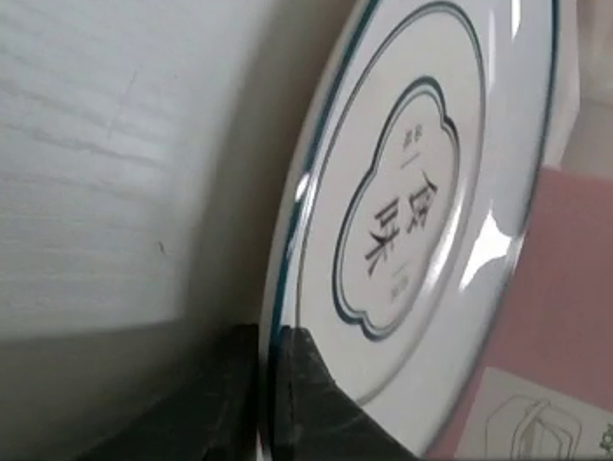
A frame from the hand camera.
### Work out which of the point at x=303, y=102 and the point at x=245, y=32 is closer to the camera.
The point at x=245, y=32

### How far away does the point at x=182, y=81 sit from the point where this was shot?
Roughly 95 mm

### depth of the point at x=138, y=390
Roughly 110 mm

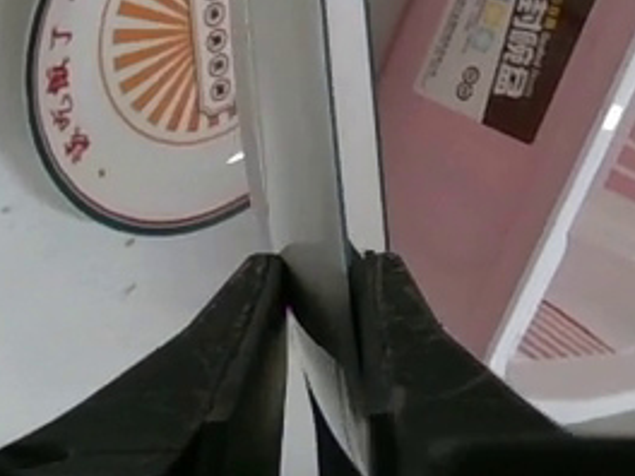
### Work out which of the point at x=44, y=308 and the point at x=246, y=239 is closer to the camera.
The point at x=44, y=308

### How far away does the point at x=552, y=248 sit from the point where this was shot?
Roughly 421 mm

### depth of the point at x=49, y=359
Roughly 447 mm

